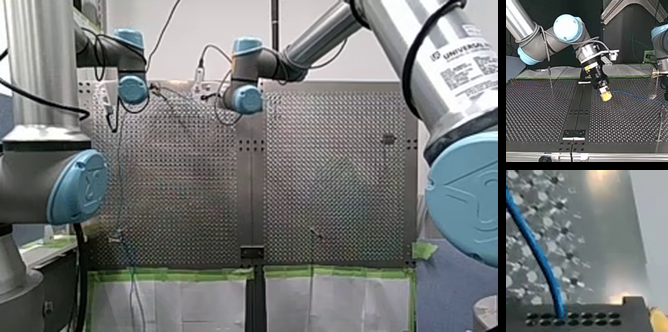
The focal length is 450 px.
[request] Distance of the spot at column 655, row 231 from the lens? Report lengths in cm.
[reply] 37.0 cm
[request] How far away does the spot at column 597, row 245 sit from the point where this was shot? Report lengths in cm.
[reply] 35.2 cm
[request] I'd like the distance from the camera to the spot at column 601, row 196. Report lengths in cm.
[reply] 35.6 cm
